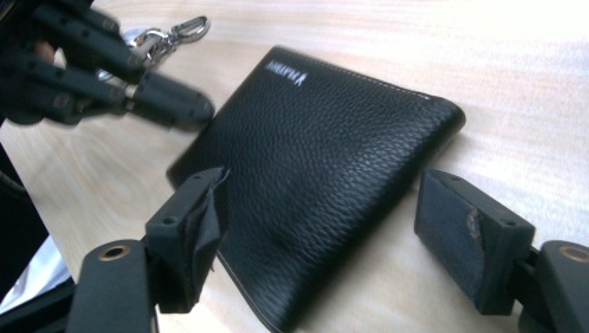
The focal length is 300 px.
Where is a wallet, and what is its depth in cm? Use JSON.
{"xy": [324, 136], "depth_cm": 12.8}
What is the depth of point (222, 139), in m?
0.16
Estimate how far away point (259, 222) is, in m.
0.13
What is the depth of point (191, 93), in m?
0.17
